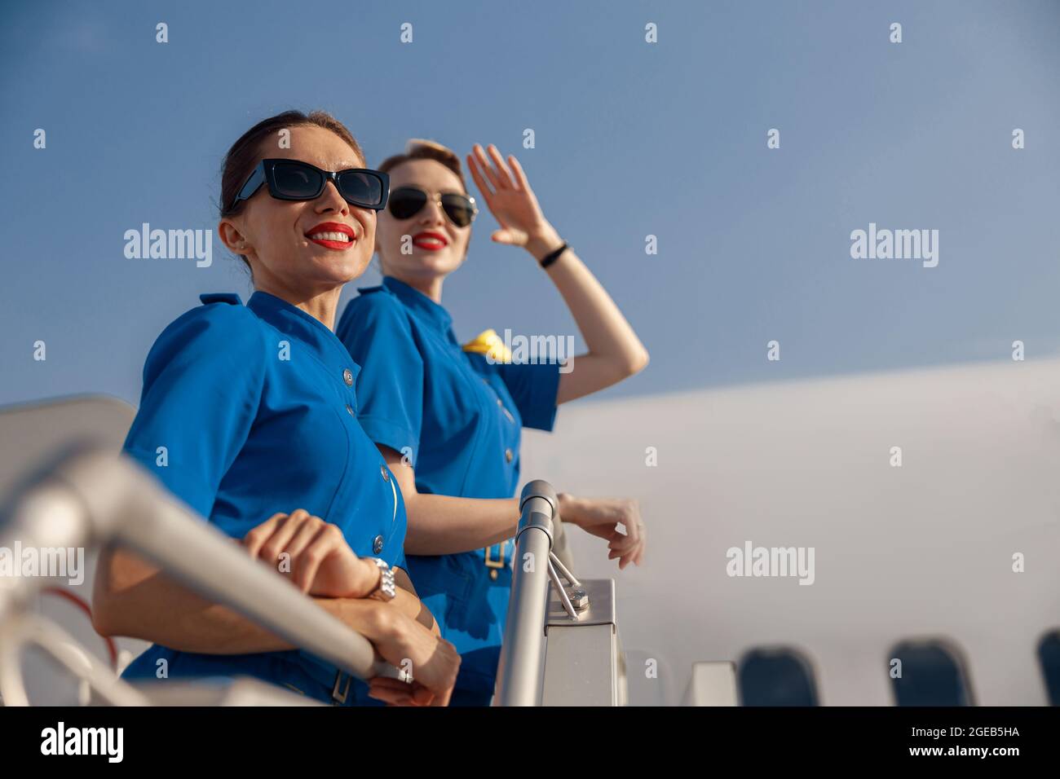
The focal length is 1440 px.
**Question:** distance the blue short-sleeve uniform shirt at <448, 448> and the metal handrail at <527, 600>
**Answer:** approx. 0.51 m

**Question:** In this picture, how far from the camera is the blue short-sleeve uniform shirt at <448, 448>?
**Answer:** approx. 2.01 m

